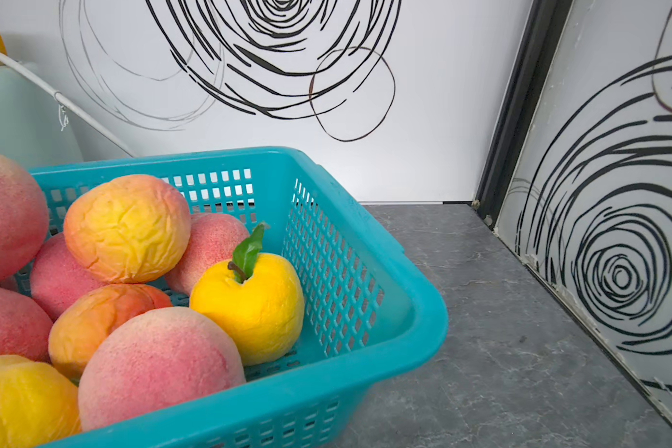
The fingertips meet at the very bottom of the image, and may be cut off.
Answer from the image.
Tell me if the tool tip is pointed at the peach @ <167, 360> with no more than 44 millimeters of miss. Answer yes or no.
no
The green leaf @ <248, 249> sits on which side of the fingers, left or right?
left
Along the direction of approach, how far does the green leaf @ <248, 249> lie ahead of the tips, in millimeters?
around 126 millimeters
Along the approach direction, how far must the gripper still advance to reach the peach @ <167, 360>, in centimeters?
around 5 centimeters
